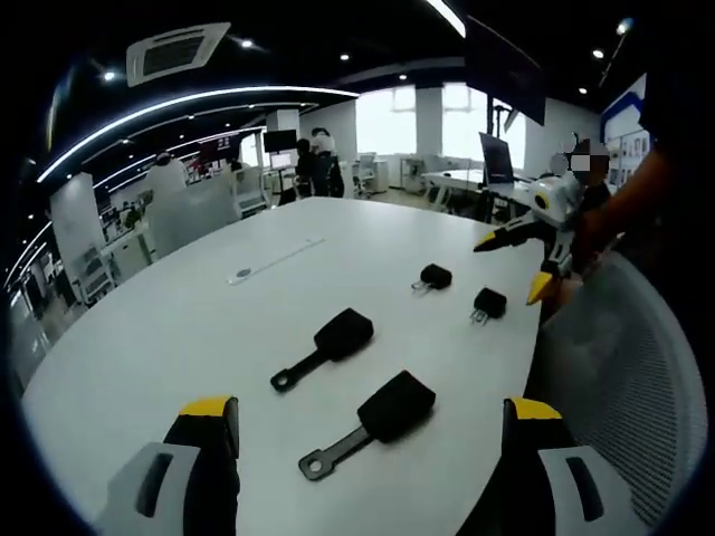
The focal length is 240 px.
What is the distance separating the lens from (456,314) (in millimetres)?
363

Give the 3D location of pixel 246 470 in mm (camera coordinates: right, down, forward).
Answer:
(-127, 192, 164)

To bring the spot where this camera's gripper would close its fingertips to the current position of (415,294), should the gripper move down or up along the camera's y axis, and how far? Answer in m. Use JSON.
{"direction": "up", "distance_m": 0.043}

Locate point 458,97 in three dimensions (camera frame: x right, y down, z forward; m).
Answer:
(1.829, -3.830, 3.440)

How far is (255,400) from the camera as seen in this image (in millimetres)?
241

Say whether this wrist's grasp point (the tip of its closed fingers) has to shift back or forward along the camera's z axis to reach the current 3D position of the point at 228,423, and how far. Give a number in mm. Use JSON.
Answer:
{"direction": "back", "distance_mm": 46}

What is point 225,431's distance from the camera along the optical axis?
0.205 feet

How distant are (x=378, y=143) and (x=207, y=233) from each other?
5299mm

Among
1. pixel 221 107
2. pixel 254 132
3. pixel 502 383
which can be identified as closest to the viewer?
pixel 502 383

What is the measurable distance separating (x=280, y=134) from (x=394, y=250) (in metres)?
3.47

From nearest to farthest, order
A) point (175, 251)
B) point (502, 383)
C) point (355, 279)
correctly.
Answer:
point (502, 383) < point (355, 279) < point (175, 251)

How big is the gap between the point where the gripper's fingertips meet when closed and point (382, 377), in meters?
0.17

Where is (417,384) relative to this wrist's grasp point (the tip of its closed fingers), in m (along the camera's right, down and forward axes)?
(0.047, 0.045, 0.113)

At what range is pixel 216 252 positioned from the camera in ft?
2.08

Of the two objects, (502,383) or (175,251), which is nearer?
(502,383)

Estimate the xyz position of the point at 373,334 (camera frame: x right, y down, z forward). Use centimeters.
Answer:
(0.7, 7.0, 33.6)

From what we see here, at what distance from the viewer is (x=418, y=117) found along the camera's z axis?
162.84 inches

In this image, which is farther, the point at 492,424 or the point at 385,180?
the point at 385,180

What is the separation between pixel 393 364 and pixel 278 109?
268.03 inches

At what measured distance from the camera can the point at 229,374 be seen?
270mm

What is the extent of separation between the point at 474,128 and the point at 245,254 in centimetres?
489.9

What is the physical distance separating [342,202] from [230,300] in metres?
0.77

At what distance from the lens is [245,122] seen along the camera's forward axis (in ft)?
17.14

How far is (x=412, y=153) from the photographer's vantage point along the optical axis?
4.61 m

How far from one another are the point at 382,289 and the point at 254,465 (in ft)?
1.13

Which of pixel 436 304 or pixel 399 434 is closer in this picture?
pixel 399 434

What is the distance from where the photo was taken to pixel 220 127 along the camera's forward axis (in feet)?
15.84
